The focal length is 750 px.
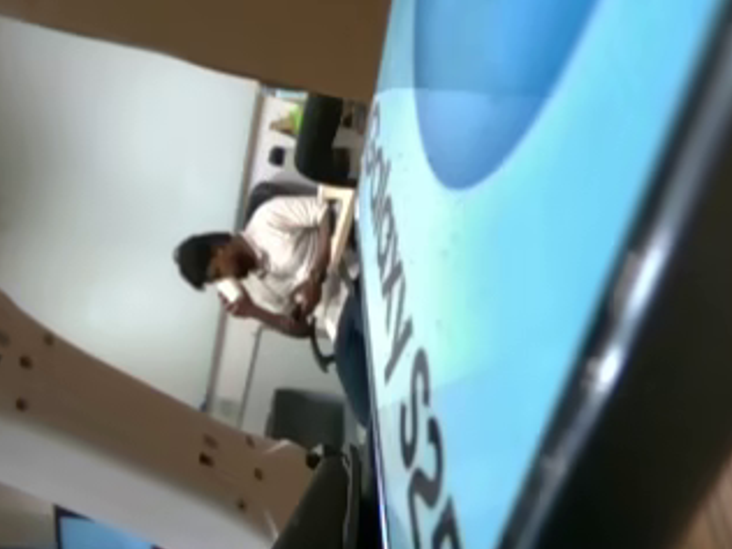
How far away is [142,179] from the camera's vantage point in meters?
2.673

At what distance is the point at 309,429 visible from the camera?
10.317 feet

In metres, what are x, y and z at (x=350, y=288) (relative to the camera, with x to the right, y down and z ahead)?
(-0.046, 0.040, 2.405)

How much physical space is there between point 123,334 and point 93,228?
480mm

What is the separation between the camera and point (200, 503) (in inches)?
13.87

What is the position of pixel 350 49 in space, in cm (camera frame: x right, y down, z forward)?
(-1.6, -23.7, 77.8)

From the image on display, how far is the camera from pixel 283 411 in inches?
125.06

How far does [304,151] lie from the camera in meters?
1.671

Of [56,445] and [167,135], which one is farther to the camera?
[167,135]

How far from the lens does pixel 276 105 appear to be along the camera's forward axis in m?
2.419

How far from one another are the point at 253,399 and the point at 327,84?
2509 mm

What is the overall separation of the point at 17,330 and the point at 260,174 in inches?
87.92

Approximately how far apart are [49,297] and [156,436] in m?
2.834

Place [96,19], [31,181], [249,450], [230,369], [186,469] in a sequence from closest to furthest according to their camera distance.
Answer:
1. [186,469]
2. [249,450]
3. [96,19]
4. [31,181]
5. [230,369]

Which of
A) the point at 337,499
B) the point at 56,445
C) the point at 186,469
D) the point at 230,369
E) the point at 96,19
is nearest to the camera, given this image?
the point at 337,499

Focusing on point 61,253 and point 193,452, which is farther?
point 61,253

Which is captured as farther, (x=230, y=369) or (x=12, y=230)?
(x=230, y=369)

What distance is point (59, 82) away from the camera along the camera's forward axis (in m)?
2.515

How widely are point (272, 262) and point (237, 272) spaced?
0.140 m

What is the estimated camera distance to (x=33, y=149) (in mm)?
2644

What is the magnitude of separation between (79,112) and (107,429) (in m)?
2.475

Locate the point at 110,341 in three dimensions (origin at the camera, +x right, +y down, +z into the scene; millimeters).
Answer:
(-1019, 263, 3048)

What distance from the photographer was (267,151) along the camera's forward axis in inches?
96.94
